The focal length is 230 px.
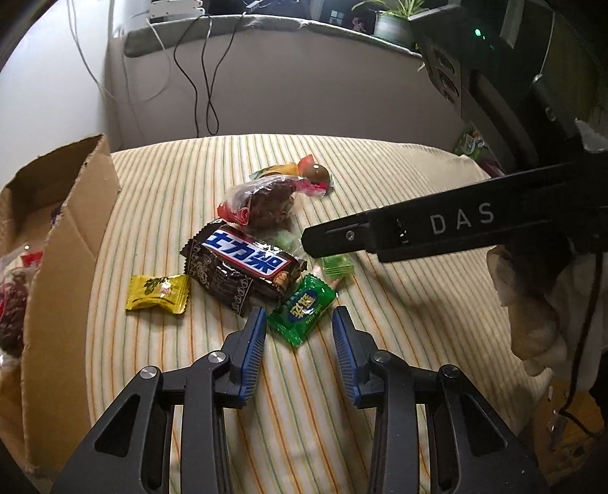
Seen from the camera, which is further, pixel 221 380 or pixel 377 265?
pixel 377 265

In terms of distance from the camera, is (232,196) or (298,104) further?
(298,104)

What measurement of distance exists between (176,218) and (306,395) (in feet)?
0.521

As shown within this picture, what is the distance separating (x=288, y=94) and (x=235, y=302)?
55.3cm

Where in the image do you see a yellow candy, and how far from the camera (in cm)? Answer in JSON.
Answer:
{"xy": [158, 293], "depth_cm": 12.3}

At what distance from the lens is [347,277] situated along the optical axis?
16.5 centimetres

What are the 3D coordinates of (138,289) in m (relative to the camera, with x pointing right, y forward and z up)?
(-0.104, 0.124, -0.023)

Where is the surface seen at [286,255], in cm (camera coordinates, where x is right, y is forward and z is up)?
(-0.8, 14.3, -0.1)

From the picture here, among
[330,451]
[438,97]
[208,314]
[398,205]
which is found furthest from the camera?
[438,97]

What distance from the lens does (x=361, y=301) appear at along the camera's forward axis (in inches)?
6.05

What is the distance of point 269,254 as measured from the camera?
0.141m

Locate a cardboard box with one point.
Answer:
(72, 236)

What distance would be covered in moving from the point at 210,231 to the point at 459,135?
3.278ft

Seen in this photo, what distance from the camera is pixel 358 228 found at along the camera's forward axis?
111 millimetres

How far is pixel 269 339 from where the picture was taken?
0.127 meters

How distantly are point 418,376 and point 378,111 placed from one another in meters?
0.712

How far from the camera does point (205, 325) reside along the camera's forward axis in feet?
0.413

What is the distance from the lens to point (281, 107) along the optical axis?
51.4 cm

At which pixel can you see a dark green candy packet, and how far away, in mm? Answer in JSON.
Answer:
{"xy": [302, 310], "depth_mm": 136}

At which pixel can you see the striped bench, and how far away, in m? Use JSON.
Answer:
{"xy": [380, 182], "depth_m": 0.250}

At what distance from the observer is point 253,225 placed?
0.155 meters
